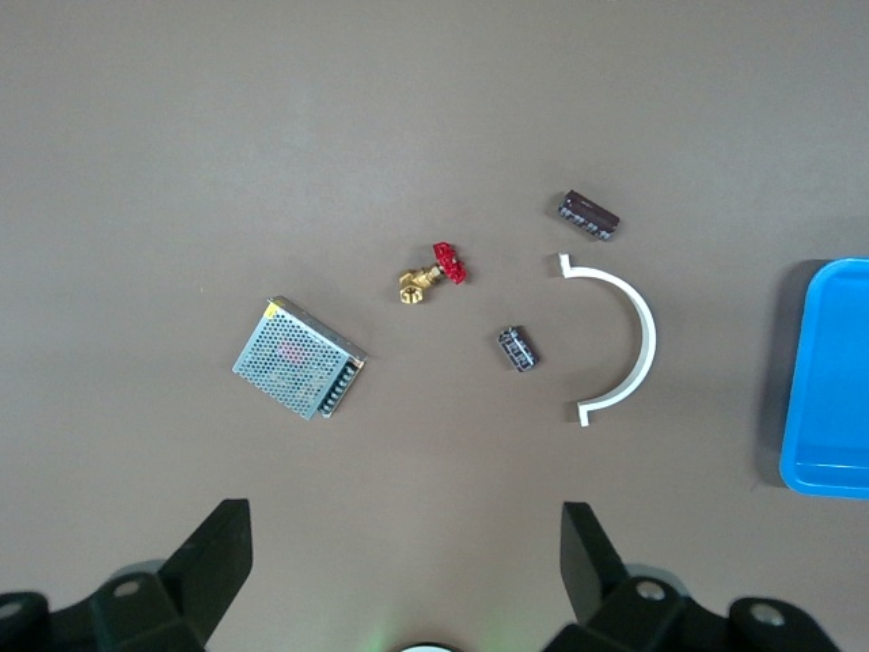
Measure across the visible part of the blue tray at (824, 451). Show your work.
Actual size ≈ 25.2 cm
Opposite edges: (824, 268), (824, 495)
Size in pixels = 495 - 268 = 227 px
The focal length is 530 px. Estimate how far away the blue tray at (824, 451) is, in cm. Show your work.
Depth = focal length * actual size / size in pixels = 530 * 25.2 / 227 = 58.8 cm
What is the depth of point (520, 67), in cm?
55.6
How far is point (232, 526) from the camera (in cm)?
13.7
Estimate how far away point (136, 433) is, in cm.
68.2
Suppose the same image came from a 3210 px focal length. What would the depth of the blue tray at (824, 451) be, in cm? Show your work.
Depth = focal length * actual size / size in pixels = 3210 * 25.2 / 227 = 356.4 cm
